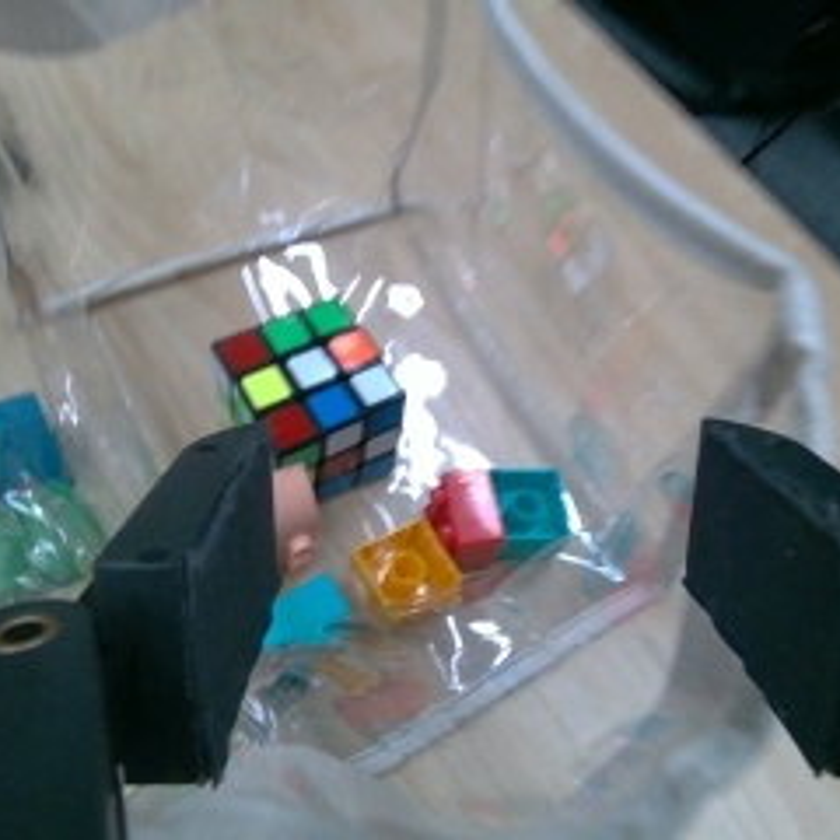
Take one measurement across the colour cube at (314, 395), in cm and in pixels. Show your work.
Actual size ~ 7.5 cm
Opposite edges: (282, 315), (351, 488)
Apparent size = sqrt((351 - 282)**2 + (488 - 315)**2) = 186 px
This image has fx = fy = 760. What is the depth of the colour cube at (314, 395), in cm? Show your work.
Depth = focal length * actual size / apparent size = 760 * 7.5 / 186 = 30.6 cm
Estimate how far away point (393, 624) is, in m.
0.293
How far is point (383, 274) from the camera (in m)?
0.393
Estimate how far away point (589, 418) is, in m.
0.366
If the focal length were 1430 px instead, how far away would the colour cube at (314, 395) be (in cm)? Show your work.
Depth = focal length * actual size / apparent size = 1430 * 7.5 / 186 = 57.7 cm
